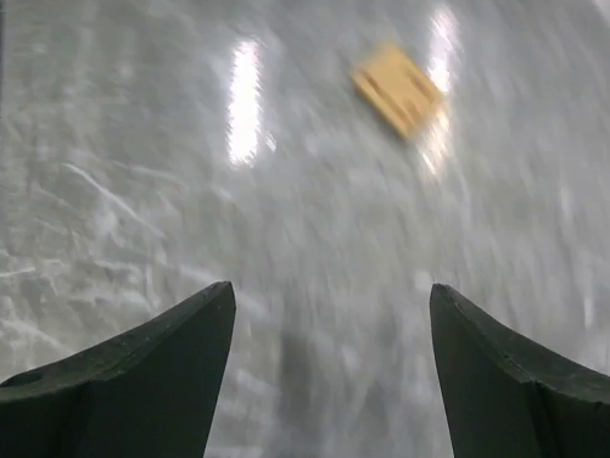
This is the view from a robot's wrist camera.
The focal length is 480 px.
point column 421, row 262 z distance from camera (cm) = 19.7
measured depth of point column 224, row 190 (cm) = 20.5
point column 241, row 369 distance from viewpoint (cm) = 20.7
